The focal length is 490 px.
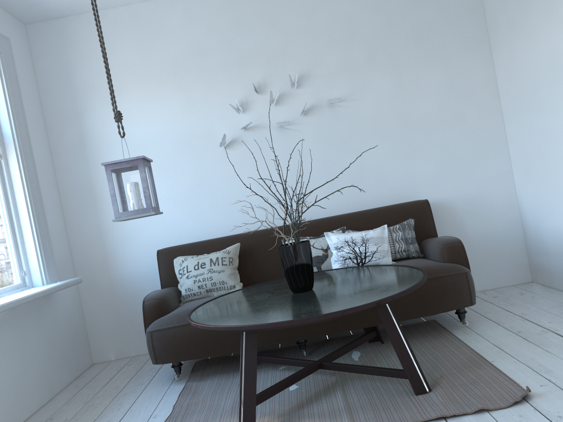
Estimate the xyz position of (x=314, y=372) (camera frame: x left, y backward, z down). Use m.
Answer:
(-0.19, -2.81, 0.88)

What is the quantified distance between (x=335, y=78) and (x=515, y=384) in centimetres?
264

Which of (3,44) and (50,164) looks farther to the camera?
(50,164)

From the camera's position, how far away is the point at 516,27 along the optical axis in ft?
11.5

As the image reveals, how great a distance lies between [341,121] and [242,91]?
84 cm

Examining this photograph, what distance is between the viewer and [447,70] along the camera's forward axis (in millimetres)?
3930

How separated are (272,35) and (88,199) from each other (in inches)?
78.7

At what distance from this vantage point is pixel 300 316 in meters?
2.11

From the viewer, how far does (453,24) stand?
3.92 metres

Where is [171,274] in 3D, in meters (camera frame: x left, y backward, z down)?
(0.83, -3.70, 0.41)

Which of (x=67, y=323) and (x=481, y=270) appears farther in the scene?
(x=481, y=270)

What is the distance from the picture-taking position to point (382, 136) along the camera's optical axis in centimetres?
395

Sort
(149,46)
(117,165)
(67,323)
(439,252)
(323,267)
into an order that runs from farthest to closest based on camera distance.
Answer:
(149,46)
(67,323)
(323,267)
(439,252)
(117,165)

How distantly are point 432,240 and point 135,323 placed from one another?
2434 mm

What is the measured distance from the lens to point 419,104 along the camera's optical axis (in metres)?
3.94

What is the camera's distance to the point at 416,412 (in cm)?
209

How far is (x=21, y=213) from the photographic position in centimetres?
335

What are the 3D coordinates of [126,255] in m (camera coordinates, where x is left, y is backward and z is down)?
(1.26, -3.98, 0.29)

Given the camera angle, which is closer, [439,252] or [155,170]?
[439,252]

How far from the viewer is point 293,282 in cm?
263

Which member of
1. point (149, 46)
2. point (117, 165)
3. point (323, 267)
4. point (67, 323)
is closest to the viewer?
point (117, 165)

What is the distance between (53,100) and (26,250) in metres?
1.32

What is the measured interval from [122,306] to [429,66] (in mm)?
3165
